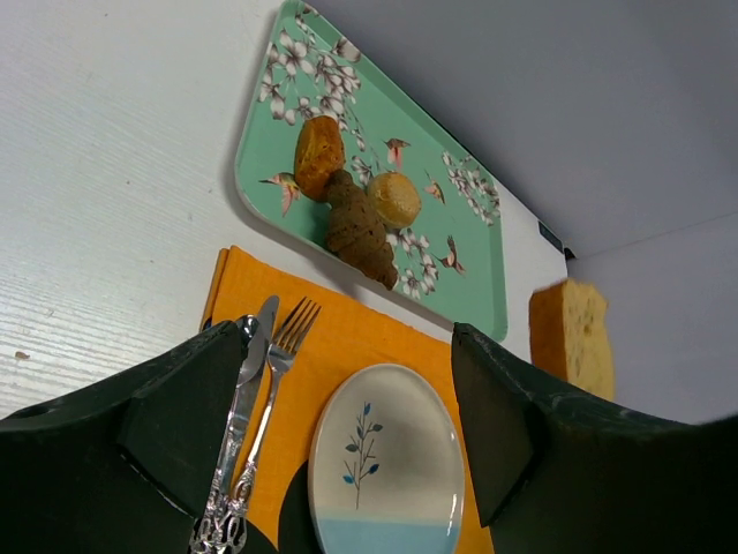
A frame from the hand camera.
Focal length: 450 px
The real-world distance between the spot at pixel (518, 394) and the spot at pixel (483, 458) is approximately 31 millimetres.
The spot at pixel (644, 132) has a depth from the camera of 705 millimetres.
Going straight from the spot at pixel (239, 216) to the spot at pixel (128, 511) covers 340 millimetres.
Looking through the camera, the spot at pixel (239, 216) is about 397 millimetres away.
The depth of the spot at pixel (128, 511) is 78 millimetres.
